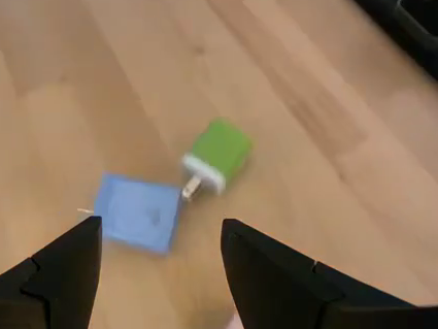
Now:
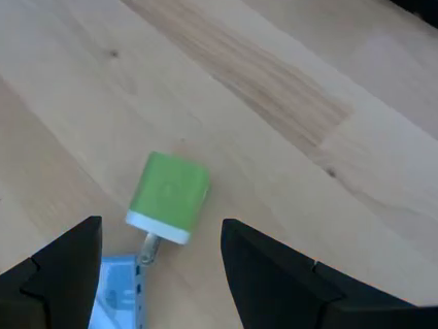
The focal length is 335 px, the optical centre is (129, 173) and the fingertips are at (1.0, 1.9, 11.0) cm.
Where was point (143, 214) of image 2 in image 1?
[196, 157]
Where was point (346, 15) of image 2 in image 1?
[386, 71]
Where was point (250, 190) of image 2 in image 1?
[277, 172]
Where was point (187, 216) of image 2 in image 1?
[228, 167]
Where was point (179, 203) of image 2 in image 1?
[226, 156]
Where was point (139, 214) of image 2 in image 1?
[193, 156]
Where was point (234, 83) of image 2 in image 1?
[285, 94]
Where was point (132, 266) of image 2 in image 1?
[176, 197]
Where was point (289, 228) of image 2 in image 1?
[299, 208]
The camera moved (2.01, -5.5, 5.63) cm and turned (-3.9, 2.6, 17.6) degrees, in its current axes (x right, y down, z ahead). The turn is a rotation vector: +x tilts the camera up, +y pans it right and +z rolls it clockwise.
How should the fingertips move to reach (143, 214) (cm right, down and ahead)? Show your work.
In image 1: (196, 157)
Lens distortion: small
Without the rotation = (196, 157) rotated by (3.9, -2.6, -17.6) degrees = (170, 117)
Parallax in y = 117 - 214 = -97 px
Pixels from centre = 117 - 173 = -56 px
Depth = (focal length * move down - pixels from centre * move ahead) / parallax = (335 * (-5.5) - (-56) * 5.63) / (-97) = (-1842.5 - (-315.28)) / (-97) = -1527.22 / (-97) = 15.7 cm
Right of the camera = (x - centre x) * depth / focal length = (143 - 129) * 15.7 / 335 = 0.7 cm
Down from the camera = (y - centre y) * depth / focal length = (214 - 173) * 15.7 / 335 = 1.9 cm
Offset = (right, down, depth) - fingertips = (0.7, 1.9, 15.7) - (1.0, 1.9, 11.0) = (-0.3, 0.0, 4.7) cm
Would closing now pinch that exact spot? no
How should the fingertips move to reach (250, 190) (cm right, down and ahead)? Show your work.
In image 1: (277, 172)
Lens distortion: small
Without the rotation = (277, 172) rotated by (3.9, -2.6, -17.6) degrees = (250, 108)
Parallax in y = 108 - 190 = -82 px
Pixels from centre = 108 - 173 = -65 px
Depth = (focal length * move down - pixels from centre * move ahead) / parallax = (335 * (-5.5) - (-65) * 5.63) / (-82) = (-1842.5 - (-365.95)) / (-82) = -1476.55 / (-82) = 18.0 cm
Right of the camera = (x - centre x) * depth / focal length = (250 - 129) * 18.0 / 335 = 6.5 cm
Down from the camera = (y - centre y) * depth / focal length = (190 - 173) * 18.0 / 335 = 0.9 cm
Offset = (right, down, depth) - fingertips = (6.5, 0.9, 18.0) - (1.0, 1.9, 11.0) = (5.5, -1.0, 7.0) cm
Would closing now pinch that exact spot? no
